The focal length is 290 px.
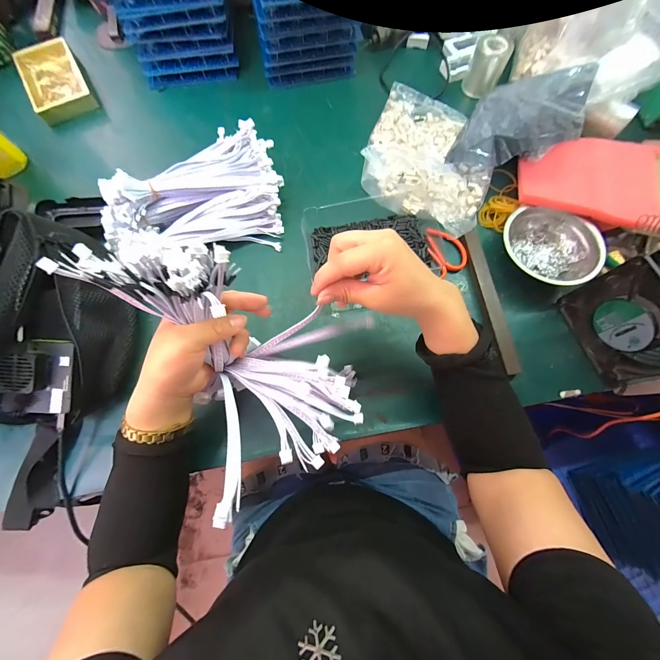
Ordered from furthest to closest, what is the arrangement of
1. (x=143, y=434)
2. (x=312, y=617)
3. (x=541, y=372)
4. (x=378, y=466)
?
(x=378, y=466) > (x=541, y=372) > (x=143, y=434) > (x=312, y=617)

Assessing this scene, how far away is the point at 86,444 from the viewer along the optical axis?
0.355 m

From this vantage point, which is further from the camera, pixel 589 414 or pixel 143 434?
pixel 589 414

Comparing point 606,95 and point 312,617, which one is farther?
point 606,95

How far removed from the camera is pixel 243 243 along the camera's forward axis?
16.62 inches

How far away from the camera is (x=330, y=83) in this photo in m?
0.536

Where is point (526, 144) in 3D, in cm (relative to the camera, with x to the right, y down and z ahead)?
(26.9, -25.5, 39.4)

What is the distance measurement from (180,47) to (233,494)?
0.697 metres

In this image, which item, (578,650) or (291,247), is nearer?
(578,650)

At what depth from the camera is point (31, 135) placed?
0.495m

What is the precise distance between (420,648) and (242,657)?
0.113 metres

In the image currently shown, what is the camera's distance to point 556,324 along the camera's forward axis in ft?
1.284

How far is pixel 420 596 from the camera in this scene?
0.193 meters

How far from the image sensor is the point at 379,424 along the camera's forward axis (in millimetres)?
354

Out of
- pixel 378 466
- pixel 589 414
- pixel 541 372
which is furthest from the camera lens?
pixel 589 414

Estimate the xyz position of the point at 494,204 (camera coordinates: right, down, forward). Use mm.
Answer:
(251, -192, 438)

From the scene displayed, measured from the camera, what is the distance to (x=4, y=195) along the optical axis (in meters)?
0.461

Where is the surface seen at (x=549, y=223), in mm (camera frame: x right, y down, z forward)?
(324, -158, 425)

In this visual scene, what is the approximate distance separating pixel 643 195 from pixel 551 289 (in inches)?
6.84

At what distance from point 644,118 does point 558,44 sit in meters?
0.210

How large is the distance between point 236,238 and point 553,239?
0.466 meters

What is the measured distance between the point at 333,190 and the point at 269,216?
0.116 m

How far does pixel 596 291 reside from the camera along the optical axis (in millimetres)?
361
